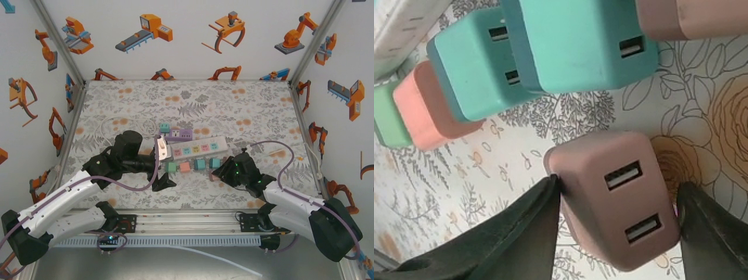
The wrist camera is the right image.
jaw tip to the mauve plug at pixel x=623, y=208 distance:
1.9 cm.
